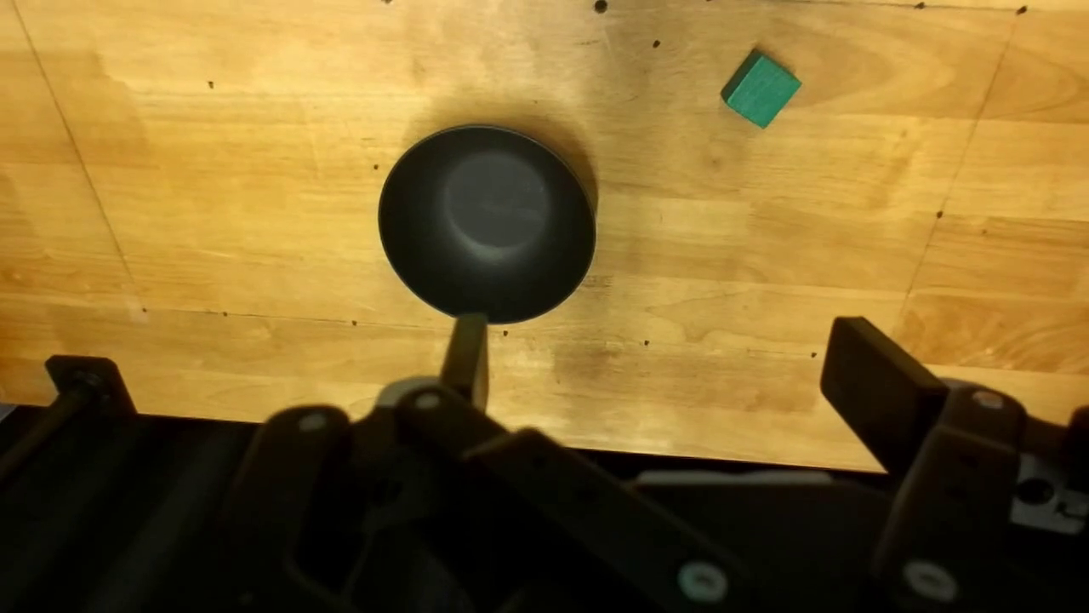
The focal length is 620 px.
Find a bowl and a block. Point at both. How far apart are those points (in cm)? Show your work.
Bowl: pixel (488, 223), depth: about 54.9 cm
Block: pixel (761, 88), depth: about 44.9 cm
Offset in the image plane: about 22.2 cm
Depth offset = 54.9 - 44.9 = 10.0 cm
Distance = sqrt(offset in the image plane^2 + depth offset^2) = sqrt(22.2^2 + 10.0^2) = 24.3 cm
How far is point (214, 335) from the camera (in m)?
0.652
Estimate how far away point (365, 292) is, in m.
0.603
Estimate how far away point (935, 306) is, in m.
0.546
